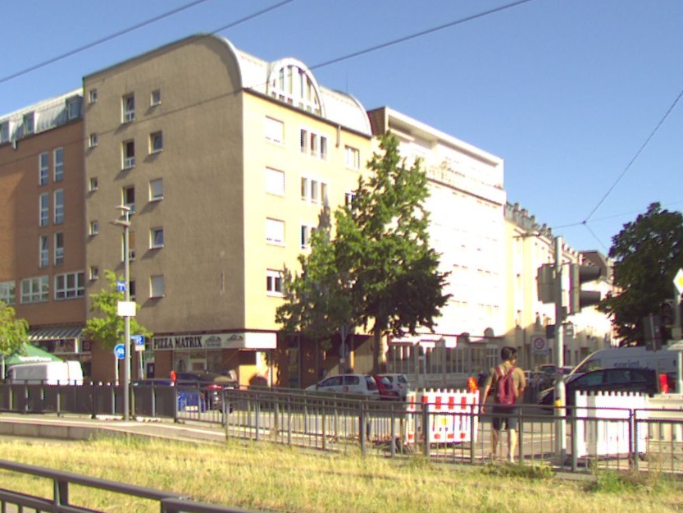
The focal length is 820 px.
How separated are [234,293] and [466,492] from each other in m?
33.8

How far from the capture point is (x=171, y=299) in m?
45.3

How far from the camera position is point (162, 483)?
33.1ft

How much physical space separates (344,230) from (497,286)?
32.3 metres

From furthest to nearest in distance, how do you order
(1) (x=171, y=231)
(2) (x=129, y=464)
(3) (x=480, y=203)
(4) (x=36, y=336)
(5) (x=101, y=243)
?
(3) (x=480, y=203) → (4) (x=36, y=336) → (5) (x=101, y=243) → (1) (x=171, y=231) → (2) (x=129, y=464)

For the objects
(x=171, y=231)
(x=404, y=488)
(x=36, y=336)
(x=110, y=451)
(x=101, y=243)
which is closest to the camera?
(x=404, y=488)

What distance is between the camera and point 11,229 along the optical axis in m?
55.5

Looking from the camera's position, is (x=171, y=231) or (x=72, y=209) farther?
(x=72, y=209)

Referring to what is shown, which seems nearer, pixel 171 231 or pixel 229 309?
pixel 229 309

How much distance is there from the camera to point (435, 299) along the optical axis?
45.2 metres

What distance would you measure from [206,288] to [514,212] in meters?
43.4

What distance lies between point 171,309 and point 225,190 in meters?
7.24

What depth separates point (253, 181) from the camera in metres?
44.0

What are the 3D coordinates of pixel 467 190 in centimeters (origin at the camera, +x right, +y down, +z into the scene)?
(976, -499, 6865)

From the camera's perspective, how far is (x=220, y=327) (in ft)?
141

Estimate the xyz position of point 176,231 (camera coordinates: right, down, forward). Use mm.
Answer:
(-9309, -1452, 45544)

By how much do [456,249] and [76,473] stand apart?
2235 inches

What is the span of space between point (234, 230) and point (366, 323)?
9.07 metres

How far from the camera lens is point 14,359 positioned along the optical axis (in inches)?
1790

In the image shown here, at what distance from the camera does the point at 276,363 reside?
4672 cm

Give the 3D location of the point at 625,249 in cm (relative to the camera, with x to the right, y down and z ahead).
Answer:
(1843, -23, 5818)

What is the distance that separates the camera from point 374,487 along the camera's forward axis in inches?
402

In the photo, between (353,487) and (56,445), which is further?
(56,445)
